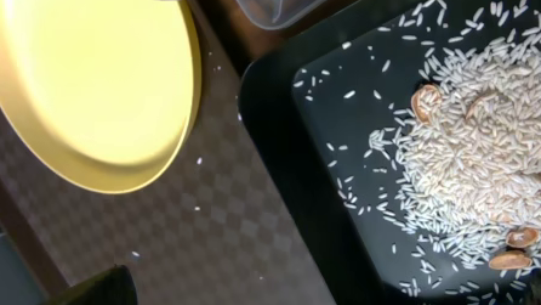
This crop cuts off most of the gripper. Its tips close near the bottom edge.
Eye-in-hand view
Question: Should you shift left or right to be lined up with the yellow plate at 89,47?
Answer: My answer: left.

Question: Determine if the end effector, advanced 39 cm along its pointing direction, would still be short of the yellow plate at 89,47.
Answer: no

